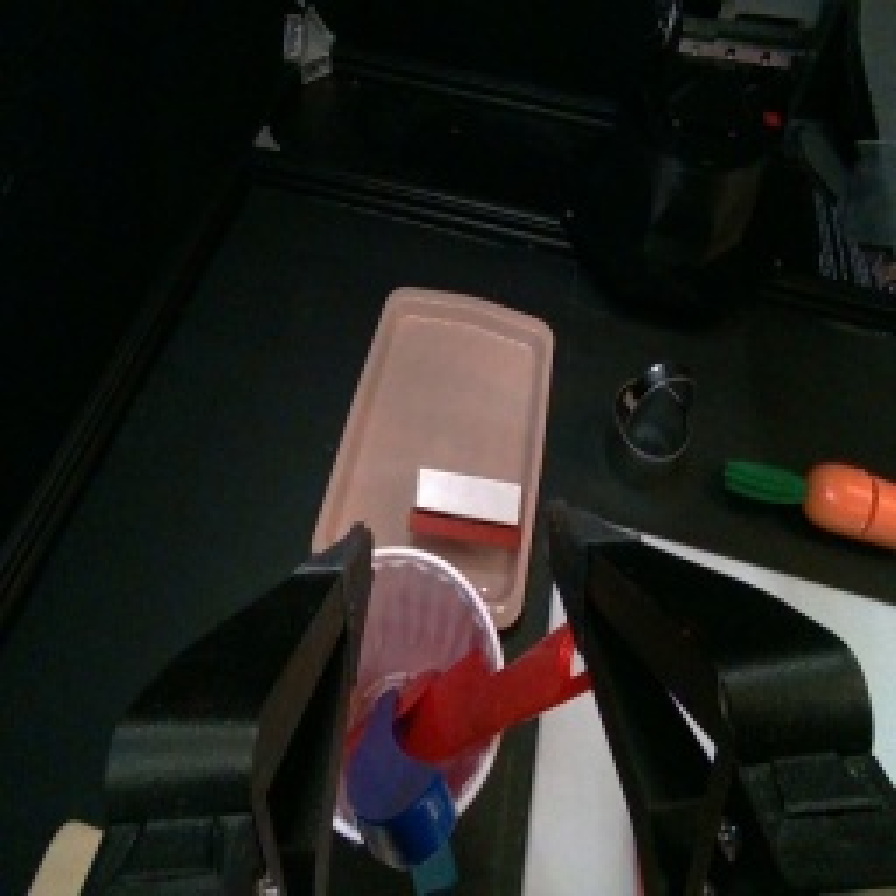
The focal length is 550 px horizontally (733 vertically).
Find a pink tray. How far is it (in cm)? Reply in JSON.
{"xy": [456, 383], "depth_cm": 44.6}
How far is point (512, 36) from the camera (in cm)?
59.6
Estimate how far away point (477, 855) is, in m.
0.31
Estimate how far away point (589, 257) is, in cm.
50.2
